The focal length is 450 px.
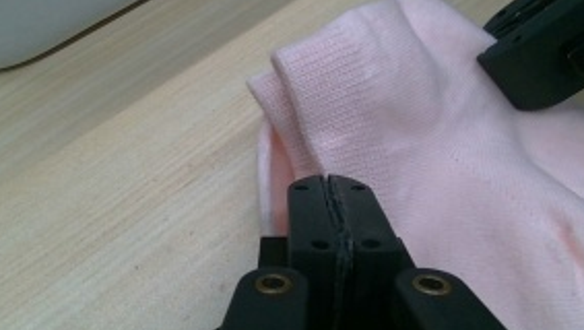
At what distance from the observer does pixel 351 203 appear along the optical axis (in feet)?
0.27

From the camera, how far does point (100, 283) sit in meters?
0.12

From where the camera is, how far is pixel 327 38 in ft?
0.33

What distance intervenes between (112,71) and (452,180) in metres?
0.13

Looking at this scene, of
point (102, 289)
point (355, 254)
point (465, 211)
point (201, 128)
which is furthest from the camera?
point (201, 128)

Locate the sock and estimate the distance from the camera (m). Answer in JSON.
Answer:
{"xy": [457, 161], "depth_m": 0.106}

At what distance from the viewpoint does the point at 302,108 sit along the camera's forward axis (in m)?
0.10

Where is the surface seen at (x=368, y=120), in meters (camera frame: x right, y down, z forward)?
(0.017, -0.010, 0.103)

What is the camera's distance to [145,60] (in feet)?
0.55

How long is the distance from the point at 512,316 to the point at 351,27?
0.07 meters

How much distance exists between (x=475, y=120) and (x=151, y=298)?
3.78 inches

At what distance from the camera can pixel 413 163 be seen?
10.7 cm

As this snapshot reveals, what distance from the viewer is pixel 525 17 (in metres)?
0.12

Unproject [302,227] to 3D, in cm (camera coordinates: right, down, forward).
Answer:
(0.2, 1.1, 7.5)

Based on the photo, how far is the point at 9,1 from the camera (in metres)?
0.15

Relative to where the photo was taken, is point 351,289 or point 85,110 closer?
point 351,289

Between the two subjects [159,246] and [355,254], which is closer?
[355,254]

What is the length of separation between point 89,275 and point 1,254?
0.092 ft
